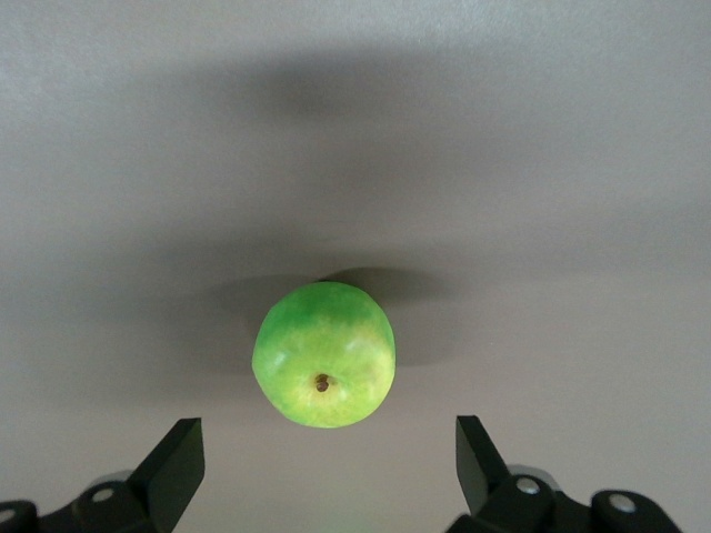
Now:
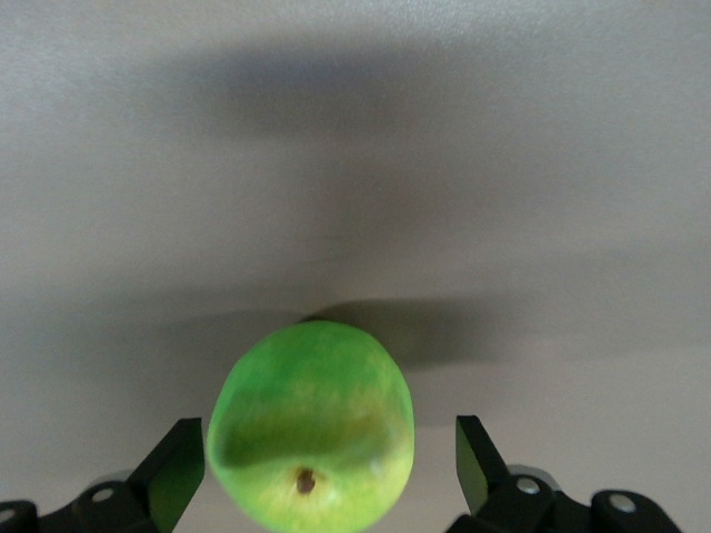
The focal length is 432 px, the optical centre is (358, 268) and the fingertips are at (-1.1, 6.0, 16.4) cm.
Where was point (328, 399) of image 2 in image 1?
[339, 326]
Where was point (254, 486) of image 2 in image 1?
[288, 385]
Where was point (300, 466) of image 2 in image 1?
[319, 372]
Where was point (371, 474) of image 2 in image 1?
[366, 378]
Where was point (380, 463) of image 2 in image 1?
[372, 371]
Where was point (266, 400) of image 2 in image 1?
[297, 327]
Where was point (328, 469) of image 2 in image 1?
[337, 373]
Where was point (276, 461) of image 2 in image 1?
[302, 367]
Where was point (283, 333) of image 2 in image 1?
[305, 287]
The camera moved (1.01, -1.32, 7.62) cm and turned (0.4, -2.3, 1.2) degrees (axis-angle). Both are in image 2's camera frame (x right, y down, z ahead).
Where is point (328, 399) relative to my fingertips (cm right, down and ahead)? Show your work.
Same point in image 1: (339, 326)
Lens distortion: small
With the camera's turn undone = (339, 326) rotated by (-0.4, 2.3, -1.2) degrees = (358, 329)
Parallax in y = 329 - 399 = -70 px
Pixels from centre = 329 - 268 = 61 px
Depth = (focal length * move down - pixels from centre * move ahead) / parallax = (432 * (-1.32) - 61 * 7.62) / (-70) = (-570.24 - 464.82) / (-70) = -1035.06 / (-70) = 14.8 cm
Right of the camera = (x - centre x) * depth / focal length = (328 - 358) * 14.8 / 432 = -1.0 cm
Down from the camera = (y - centre y) * depth / focal length = (399 - 268) * 14.8 / 432 = 4.5 cm
From the fingertips = (right, down, depth) - fingertips = (-1.0, 4.5, 14.8) - (-1.1, 6.0, 16.4) = (0.1, -1.5, -1.6) cm
Is that point where the fingertips would close? maybe
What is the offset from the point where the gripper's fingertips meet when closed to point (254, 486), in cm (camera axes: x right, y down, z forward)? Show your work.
Same point in image 1: (288, 385)
Lens distortion: small
With the camera's turn undone = (288, 385) rotated by (-0.4, 2.3, -1.2) degrees = (308, 389)
Parallax in y = 389 - 486 = -97 px
Pixels from centre = 389 - 268 = 121 px
Depth = (focal length * move down - pixels from centre * move ahead) / parallax = (432 * (-1.32) - 121 * 7.62) / (-97) = (-570.24 - 922.02) / (-97) = -1492.26 / (-97) = 15.4 cm
Right of the camera = (x - centre x) * depth / focal length = (254 - 358) * 15.4 / 432 = -3.7 cm
Down from the camera = (y - centre y) * depth / focal length = (486 - 268) * 15.4 / 432 = 7.8 cm
From the fingertips = (right, down, depth) - fingertips = (-3.7, 7.8, 15.4) - (-1.1, 6.0, 16.4) = (-2.6, 1.8, -1.0) cm
Is that point where the fingertips would close? maybe
